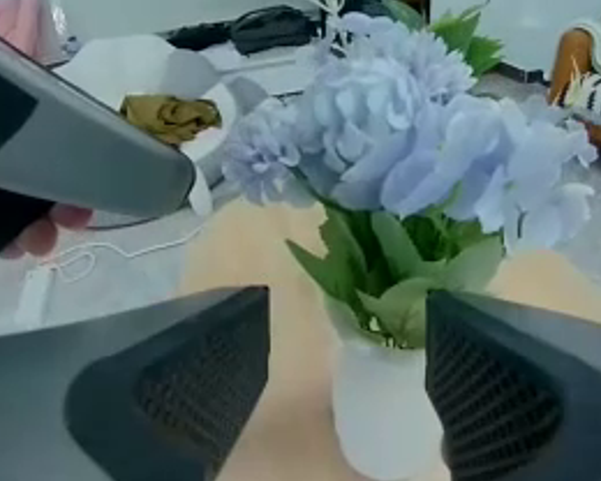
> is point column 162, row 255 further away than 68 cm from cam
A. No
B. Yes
B.
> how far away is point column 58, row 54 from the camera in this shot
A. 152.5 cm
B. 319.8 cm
A.
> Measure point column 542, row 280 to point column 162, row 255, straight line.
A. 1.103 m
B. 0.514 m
A.
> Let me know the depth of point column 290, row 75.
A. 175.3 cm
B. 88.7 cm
A.
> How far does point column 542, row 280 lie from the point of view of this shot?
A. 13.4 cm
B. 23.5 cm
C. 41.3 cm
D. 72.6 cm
C.
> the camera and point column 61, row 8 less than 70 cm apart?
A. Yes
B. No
B.
